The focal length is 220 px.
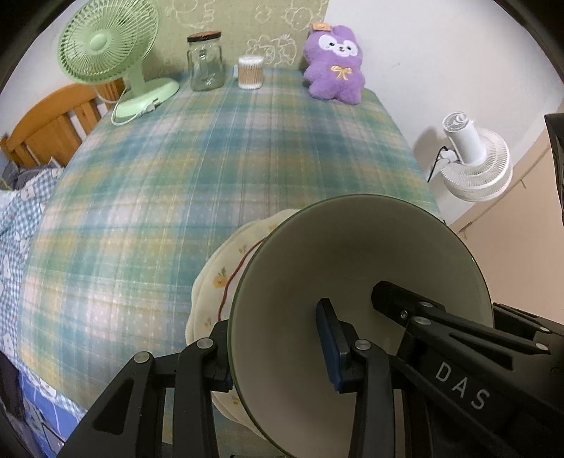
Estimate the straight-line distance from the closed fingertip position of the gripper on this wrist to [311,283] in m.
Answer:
0.023

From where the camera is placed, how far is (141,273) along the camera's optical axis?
0.641ft

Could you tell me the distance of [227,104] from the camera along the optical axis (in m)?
0.338

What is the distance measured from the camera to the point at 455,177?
48.8 cm

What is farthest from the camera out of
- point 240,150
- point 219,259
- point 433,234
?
point 240,150

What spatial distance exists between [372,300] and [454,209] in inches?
51.63

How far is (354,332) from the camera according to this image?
0.286 feet

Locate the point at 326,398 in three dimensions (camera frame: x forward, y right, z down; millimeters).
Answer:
(97, 23, 84)

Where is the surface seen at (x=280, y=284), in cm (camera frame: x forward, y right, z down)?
(10.2, -0.2, 1.8)

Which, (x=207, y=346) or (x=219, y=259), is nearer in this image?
(x=207, y=346)

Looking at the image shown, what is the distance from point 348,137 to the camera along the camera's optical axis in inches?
12.80

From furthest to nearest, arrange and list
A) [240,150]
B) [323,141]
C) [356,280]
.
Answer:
[323,141] > [240,150] > [356,280]

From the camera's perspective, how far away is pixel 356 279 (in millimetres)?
128

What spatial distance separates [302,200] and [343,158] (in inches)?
4.29

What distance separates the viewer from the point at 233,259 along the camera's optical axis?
170 millimetres

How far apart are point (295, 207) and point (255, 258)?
0.175 m

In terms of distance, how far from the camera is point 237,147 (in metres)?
0.284

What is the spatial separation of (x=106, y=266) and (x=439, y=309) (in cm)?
30.3

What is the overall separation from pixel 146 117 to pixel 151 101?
0.038m

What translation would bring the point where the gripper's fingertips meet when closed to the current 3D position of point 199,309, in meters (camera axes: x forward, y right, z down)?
(0.021, -0.065, 0.014)

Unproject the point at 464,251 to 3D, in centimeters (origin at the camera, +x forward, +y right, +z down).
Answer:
(8.7, 9.7, 0.3)

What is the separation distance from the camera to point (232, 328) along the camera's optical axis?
0.072 metres

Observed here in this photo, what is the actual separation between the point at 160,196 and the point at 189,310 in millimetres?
149

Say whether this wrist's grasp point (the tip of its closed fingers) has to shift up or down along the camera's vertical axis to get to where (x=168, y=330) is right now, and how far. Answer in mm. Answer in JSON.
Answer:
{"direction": "down", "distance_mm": 47}

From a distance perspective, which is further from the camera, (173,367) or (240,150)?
(240,150)

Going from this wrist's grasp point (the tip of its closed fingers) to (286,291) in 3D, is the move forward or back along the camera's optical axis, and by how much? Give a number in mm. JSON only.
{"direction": "back", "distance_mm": 23}
